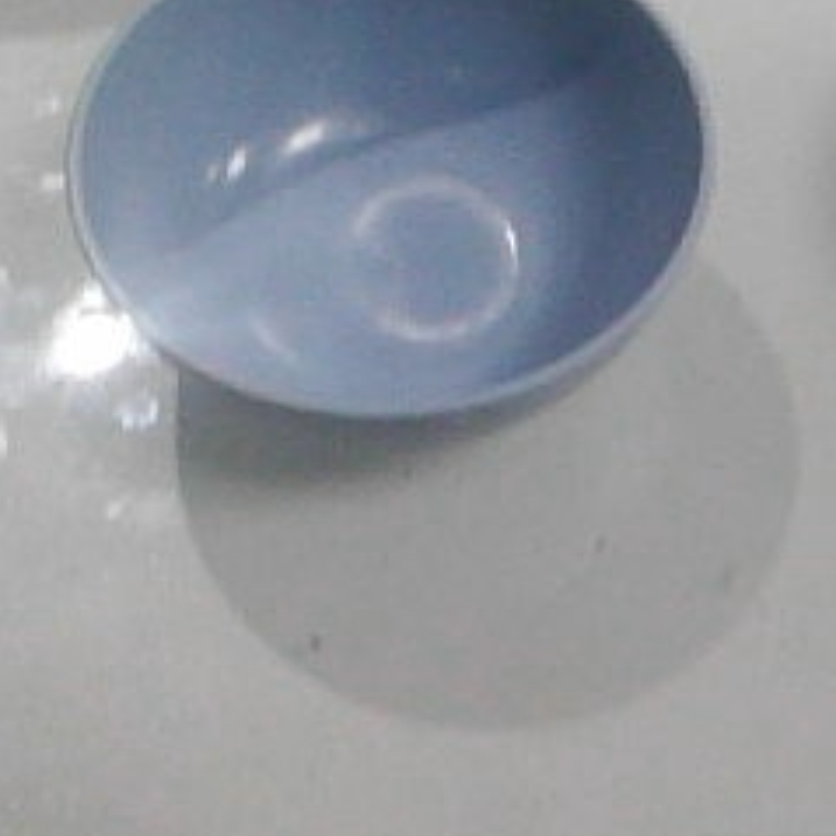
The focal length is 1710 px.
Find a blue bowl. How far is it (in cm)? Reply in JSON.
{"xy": [393, 155], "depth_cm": 42.1}
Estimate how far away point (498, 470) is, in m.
0.376
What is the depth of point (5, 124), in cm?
43.8
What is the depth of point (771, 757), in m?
0.337
